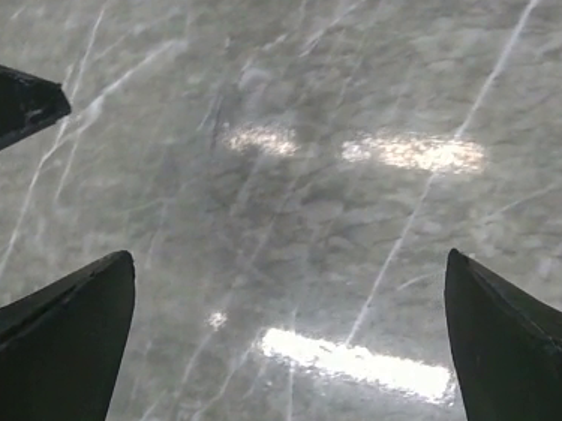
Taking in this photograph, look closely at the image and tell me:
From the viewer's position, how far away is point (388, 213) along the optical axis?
33.2 centimetres

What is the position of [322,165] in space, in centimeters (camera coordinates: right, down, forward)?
(2.5, -2.7, 35.4)

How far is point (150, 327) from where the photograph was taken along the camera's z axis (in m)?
0.410

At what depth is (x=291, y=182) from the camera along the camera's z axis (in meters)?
0.363

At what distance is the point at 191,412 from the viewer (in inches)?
15.32

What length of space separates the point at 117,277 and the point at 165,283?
0.883 ft

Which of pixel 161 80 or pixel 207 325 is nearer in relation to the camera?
pixel 207 325

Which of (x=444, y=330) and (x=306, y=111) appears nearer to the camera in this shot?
(x=444, y=330)

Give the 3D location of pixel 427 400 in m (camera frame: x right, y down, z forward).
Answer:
(0.079, 0.102, 0.315)

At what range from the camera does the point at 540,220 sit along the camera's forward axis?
0.293 meters

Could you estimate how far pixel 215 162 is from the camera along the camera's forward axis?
0.392 metres

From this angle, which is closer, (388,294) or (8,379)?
(8,379)

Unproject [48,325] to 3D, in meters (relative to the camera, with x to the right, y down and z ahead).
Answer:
(-0.040, 0.020, 0.105)

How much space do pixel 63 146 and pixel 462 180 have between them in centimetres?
30.6

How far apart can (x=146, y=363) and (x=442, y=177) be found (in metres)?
0.236

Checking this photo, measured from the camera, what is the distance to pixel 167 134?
0.413 metres

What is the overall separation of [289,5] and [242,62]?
48 millimetres

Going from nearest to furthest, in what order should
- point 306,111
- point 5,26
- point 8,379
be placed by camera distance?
1. point 8,379
2. point 306,111
3. point 5,26

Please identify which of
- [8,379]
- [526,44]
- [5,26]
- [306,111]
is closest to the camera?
[8,379]

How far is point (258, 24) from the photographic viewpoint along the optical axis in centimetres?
38.2

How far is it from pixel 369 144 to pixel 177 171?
0.457ft

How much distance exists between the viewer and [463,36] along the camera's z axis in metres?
0.317
